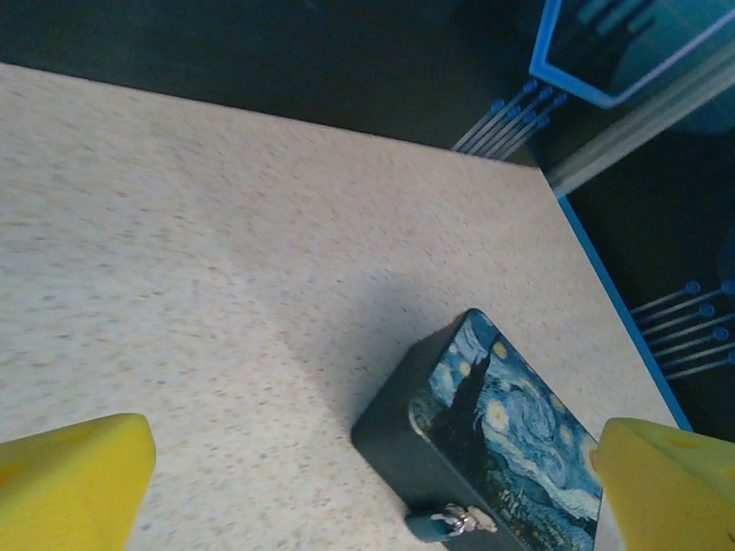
**Question:** Should the TCP slide left or right to align with the starry-night tin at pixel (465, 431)?
**Answer:** right

